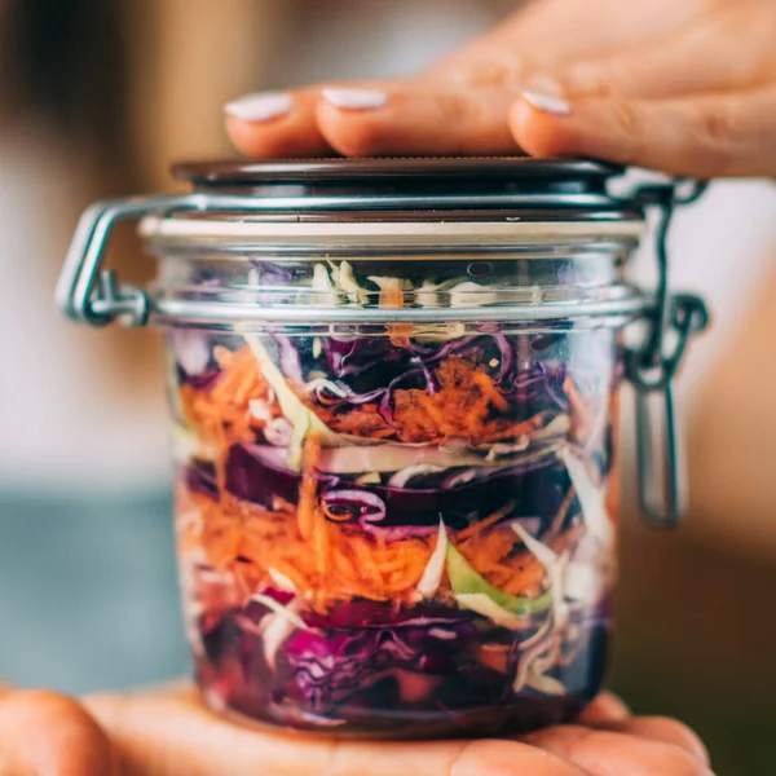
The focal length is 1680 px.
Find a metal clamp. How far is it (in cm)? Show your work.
Pixel: (664, 367)
Edge pixels: (656, 525), (674, 181)
Span in the image = sqrt((674 - 656)^2 + (525 - 181)^2) = 344 px
True span ≈ 7.0 cm
Distance = focal length * true span / span in the image = 1680 * 7.0 / 344 = 34.2 cm
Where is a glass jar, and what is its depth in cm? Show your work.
Pixel: (400, 428)
Edge pixels: (364, 164), (441, 733)
Span in the image = sqrt((441 - 364)^2 + (733 - 164)^2) = 574 px
True span ≈ 10.2 cm
Distance = focal length * true span / span in the image = 1680 * 10.2 / 574 = 29.9 cm
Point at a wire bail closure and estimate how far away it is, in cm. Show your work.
Pixel: (640, 361)
Edge pixels: (76, 232), (682, 345)
Span in the image = sqrt((682 - 76)^2 + (345 - 232)^2) = 616 px
True span ≈ 11.9 cm
Distance = focal length * true span / span in the image = 1680 * 11.9 / 616 = 32.5 cm
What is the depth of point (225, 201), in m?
0.299
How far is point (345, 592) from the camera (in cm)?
29.8
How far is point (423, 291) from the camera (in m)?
0.292
